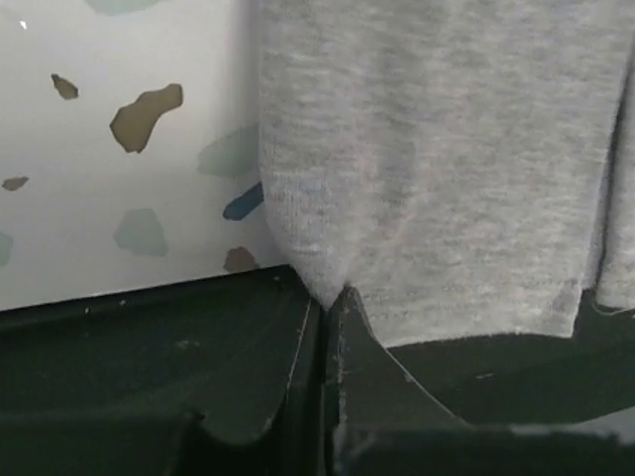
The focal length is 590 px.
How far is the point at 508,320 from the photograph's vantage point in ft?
0.587

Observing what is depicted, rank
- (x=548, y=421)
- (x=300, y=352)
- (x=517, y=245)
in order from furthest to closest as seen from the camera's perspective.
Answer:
(x=548, y=421) > (x=517, y=245) > (x=300, y=352)

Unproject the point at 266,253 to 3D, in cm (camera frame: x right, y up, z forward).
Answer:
(-1.4, -0.4, 16.3)

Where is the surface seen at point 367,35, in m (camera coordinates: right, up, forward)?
(0.011, 0.046, 0.131)

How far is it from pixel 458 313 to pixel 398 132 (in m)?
0.061

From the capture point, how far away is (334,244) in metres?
0.148

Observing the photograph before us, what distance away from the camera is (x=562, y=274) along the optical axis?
176 millimetres

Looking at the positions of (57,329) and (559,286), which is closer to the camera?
(57,329)

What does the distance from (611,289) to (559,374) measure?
0.218 feet

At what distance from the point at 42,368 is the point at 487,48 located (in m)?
0.141

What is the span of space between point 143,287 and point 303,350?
0.072 metres

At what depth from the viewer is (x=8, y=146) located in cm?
12.7

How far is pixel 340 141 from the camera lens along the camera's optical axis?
0.455ft

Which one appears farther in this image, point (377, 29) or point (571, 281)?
point (571, 281)

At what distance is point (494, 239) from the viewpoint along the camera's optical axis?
0.165 metres

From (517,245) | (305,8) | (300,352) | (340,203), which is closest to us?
(300,352)

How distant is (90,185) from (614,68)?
0.450 ft

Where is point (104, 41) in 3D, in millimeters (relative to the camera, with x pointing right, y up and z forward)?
(-43, 40, 120)

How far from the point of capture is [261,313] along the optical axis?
171 mm

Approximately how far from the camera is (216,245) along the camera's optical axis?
157mm

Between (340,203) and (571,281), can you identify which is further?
(571,281)

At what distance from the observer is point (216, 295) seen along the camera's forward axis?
6.48 inches
